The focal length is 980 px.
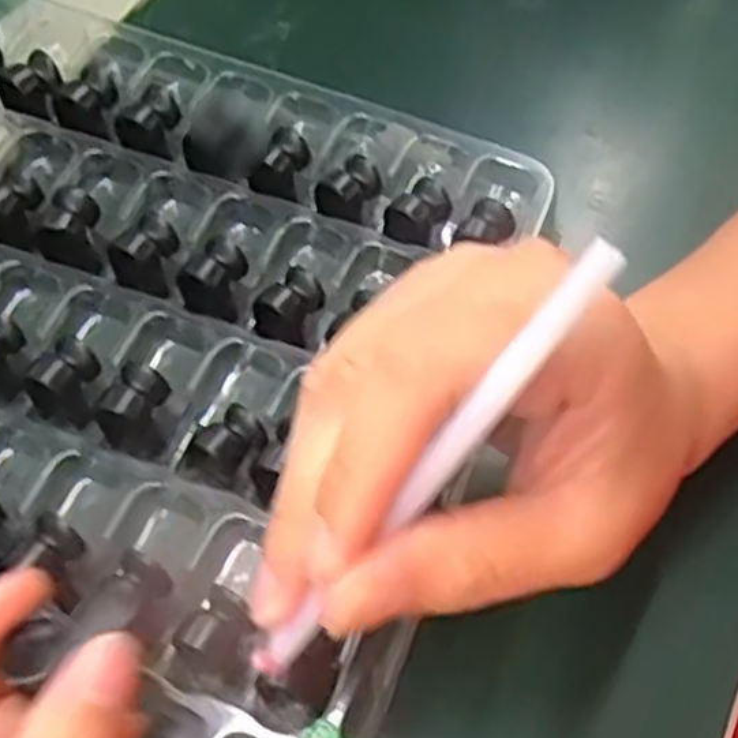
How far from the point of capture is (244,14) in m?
0.399

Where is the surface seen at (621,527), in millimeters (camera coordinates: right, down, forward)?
(54, 34, 209)

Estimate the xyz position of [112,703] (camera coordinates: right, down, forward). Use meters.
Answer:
(-0.052, 0.068, 0.205)

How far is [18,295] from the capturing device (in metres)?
0.313

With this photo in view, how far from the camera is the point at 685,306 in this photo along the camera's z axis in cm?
27.0

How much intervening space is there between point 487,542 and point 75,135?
0.714 feet

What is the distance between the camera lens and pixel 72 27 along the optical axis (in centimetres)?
36.3

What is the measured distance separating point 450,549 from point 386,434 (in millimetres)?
29

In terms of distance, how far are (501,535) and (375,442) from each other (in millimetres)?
36

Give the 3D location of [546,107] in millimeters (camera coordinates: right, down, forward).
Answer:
(111, -163, 600)

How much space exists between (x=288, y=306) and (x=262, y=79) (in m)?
0.097

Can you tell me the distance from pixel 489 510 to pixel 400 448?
0.094 feet

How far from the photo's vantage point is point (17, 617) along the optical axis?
0.213 metres

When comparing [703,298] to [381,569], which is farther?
[703,298]

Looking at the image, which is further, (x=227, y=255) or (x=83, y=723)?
(x=227, y=255)

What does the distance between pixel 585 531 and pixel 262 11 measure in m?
0.284

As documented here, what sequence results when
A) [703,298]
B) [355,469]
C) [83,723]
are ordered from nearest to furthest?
[355,469]
[83,723]
[703,298]

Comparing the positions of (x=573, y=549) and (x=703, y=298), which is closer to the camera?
(x=573, y=549)

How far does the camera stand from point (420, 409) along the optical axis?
0.177m

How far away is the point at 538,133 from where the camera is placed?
62.6 centimetres

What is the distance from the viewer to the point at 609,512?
8.14 inches

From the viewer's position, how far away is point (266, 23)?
39.7 centimetres

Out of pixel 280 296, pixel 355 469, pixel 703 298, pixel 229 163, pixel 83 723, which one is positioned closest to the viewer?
pixel 355 469
